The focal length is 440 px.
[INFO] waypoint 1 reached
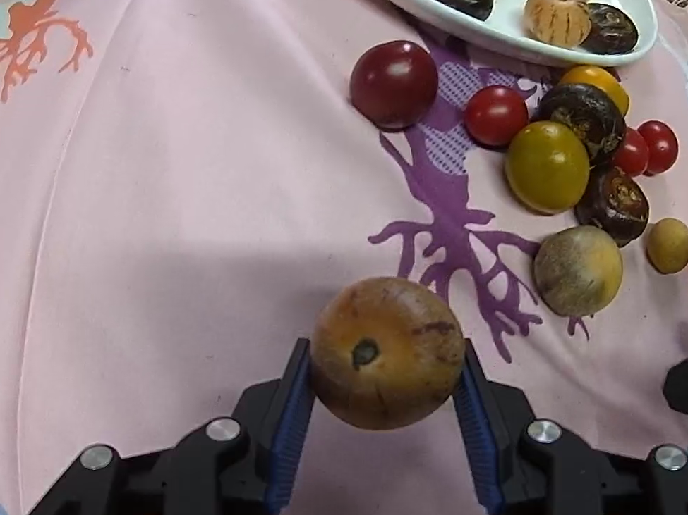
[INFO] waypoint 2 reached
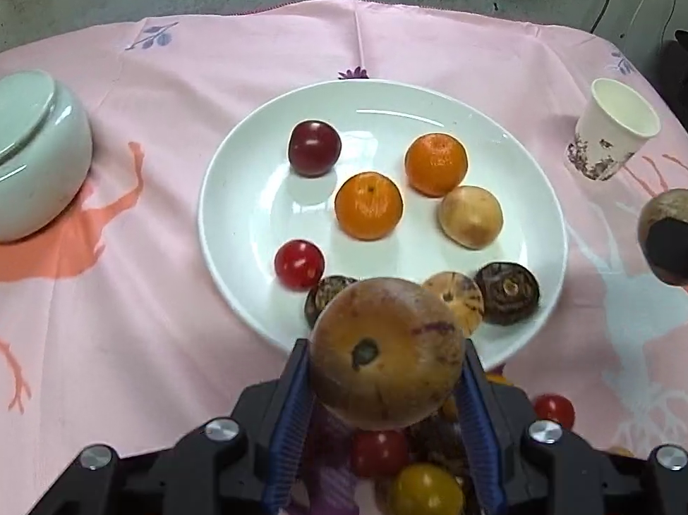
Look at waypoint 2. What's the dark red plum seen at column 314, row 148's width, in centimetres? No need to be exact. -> Somewhere near 4 cm.
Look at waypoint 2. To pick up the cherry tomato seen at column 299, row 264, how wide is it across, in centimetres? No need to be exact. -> I'd say 3 cm.
